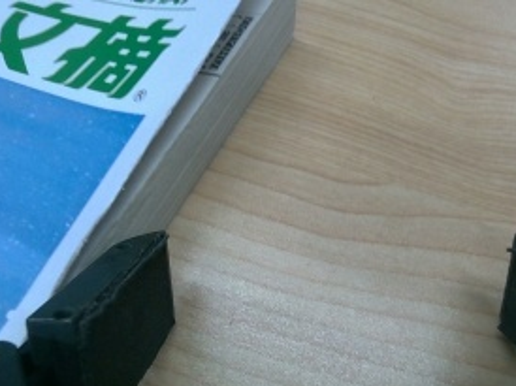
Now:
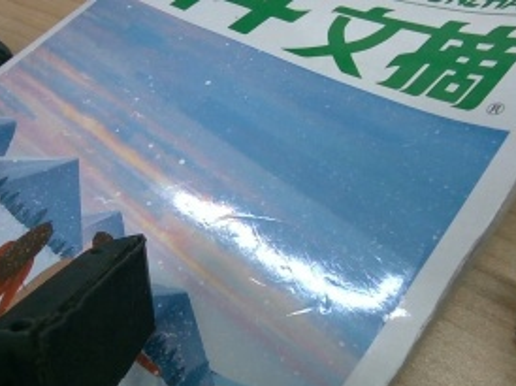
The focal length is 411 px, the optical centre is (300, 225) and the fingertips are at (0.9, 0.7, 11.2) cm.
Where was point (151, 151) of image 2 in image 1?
out of view
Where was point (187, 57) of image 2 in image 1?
out of view
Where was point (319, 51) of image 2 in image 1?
out of view
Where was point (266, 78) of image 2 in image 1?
out of view
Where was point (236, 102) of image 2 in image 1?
out of view
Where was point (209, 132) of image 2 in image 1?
out of view
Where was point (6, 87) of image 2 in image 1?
out of view
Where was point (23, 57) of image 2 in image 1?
out of view
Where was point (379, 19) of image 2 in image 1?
[56, 15]
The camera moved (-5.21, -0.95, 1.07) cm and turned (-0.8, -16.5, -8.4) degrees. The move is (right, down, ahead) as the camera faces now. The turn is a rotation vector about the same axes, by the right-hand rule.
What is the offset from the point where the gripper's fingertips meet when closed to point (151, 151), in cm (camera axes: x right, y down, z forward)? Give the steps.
In image 1: out of view, so can't triangulate
Depth ≈ 12.2 cm
Right of the camera = (x − centre x) × depth / focal length = (151 − 300) × 12.2 / 411 = -4.4 cm
Down from the camera = (y − centre y) × depth / focal length = (151 − 225) × 12.2 / 411 = -2.2 cm
From the fingertips = (right, down, depth) − fingertips = (-4.4, -2.2, 12.2) − (0.9, 0.7, 11.2) = (-5.3, -2.9, 1.0) cm
Would the fingertips close on that exact spot? no
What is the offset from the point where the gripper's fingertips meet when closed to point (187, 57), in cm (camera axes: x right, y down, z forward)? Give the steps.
In image 1: out of view, so can't triangulate
Depth ≈ 14.0 cm
Right of the camera = (x − centre x) × depth / focal length = (187 − 300) × 14.0 / 411 = -3.8 cm
Down from the camera = (y − centre y) × depth / focal length = (57 − 225) × 14.0 / 411 = -5.7 cm
From the fingertips = (right, down, depth) − fingertips = (-3.8, -5.7, 14.0) − (0.9, 0.7, 11.2) = (-4.7, -6.4, 2.8) cm
Would the fingertips close on that exact spot? no
